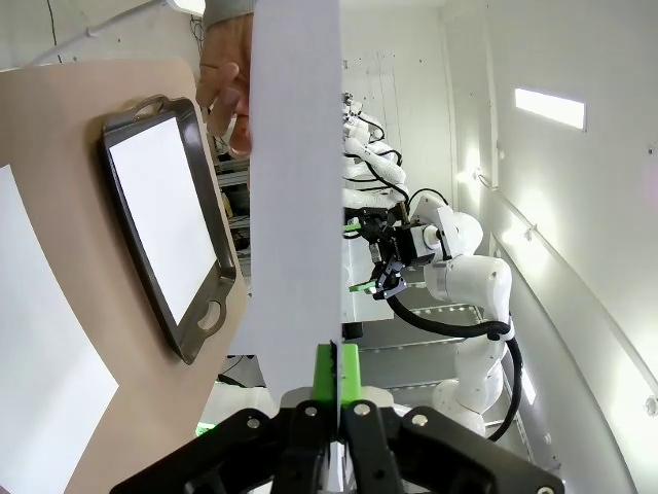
From where the picture was taken, the point at 490,133 is about 12 ft away.
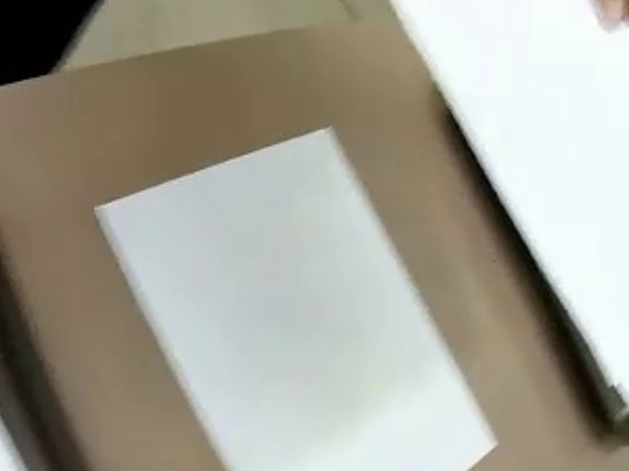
From where the picture was taken, the point at 267,21 is about 6 ft away.
